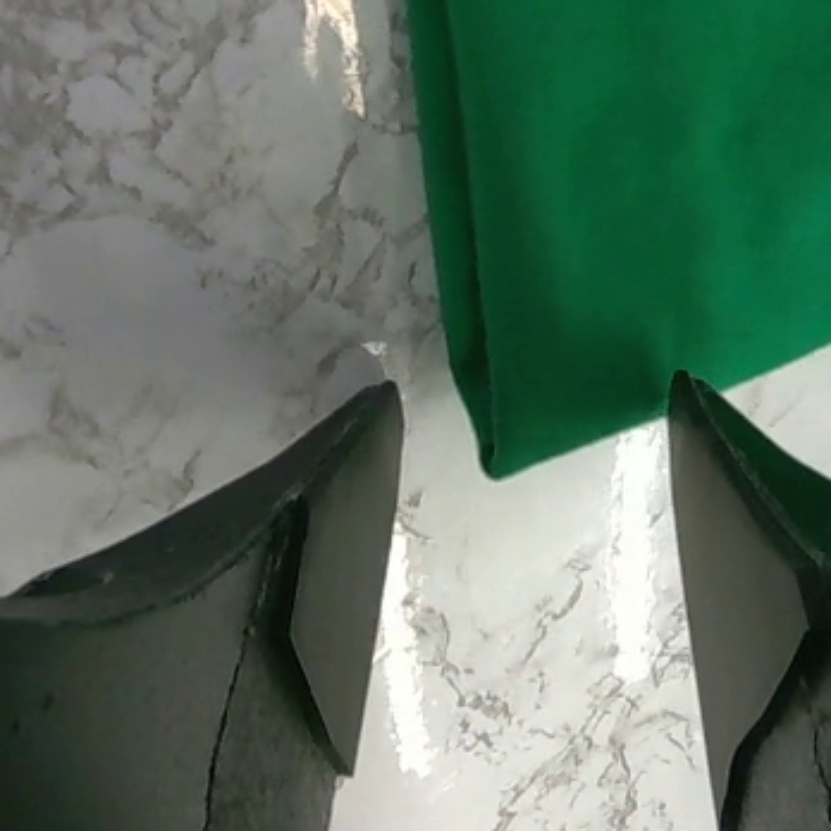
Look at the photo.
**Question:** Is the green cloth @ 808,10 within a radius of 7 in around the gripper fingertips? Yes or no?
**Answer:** Yes

